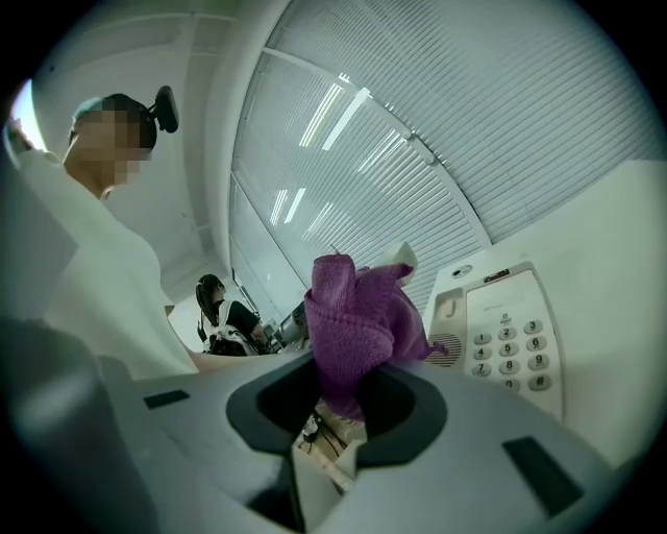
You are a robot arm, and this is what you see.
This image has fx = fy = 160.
<question>Is point 287,134 less than 0.4 m away from where the picture was taken?</question>
<answer>no</answer>
<question>What is the distance between point 426,156 and point 193,277, measured point to point? No need to be exact.</question>
<answer>about 5.4 m</answer>
<question>Where along the depth axis is point 201,197, counting from the camera? No need to be exact.</question>
<answer>about 2.5 m</answer>
<question>Compared with point 193,277, is point 269,167 closer to the camera?</question>
<answer>yes</answer>
<question>does the camera sit more than 0.8 m from point 220,162</question>
<answer>yes</answer>
<question>If you measured straight from point 266,256 to point 201,197 with a ruler, what would you get? No need to be exact.</question>
<answer>about 2.6 m</answer>
<question>which one closer to camera, point 426,156 or point 266,256?</question>
<answer>point 426,156</answer>
